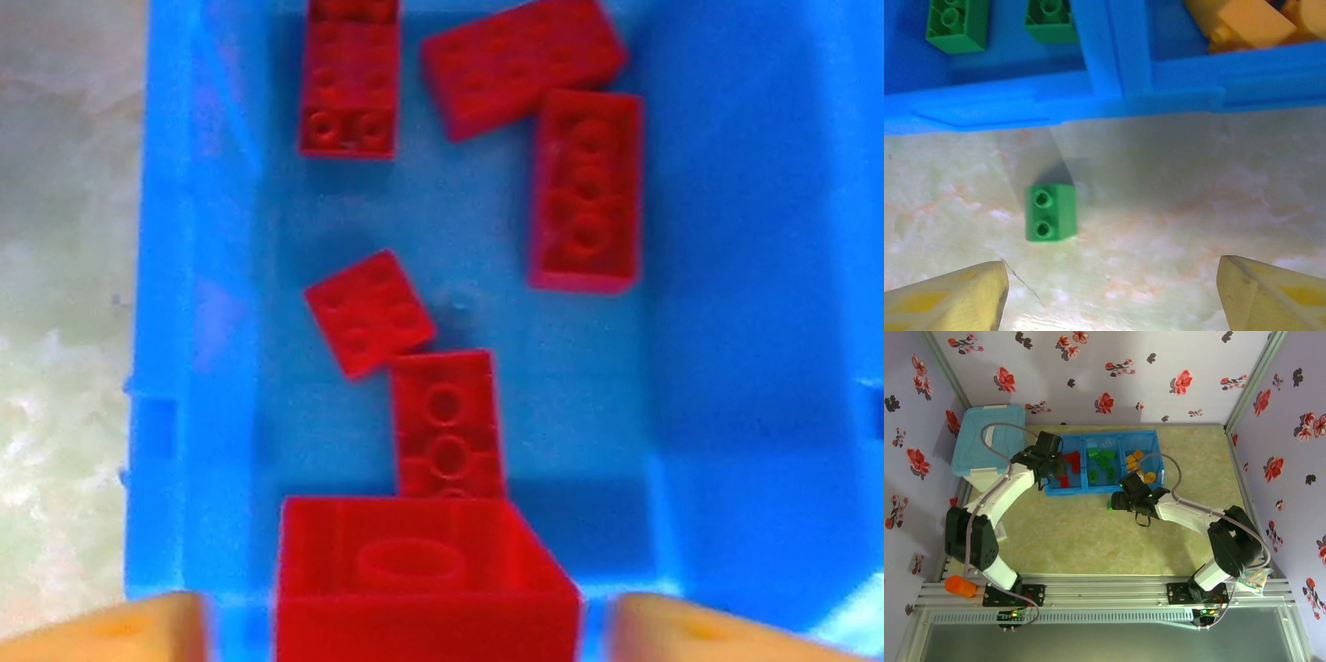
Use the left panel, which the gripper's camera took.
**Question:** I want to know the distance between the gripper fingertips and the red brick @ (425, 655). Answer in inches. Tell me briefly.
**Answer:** The gap is 0.8 inches.

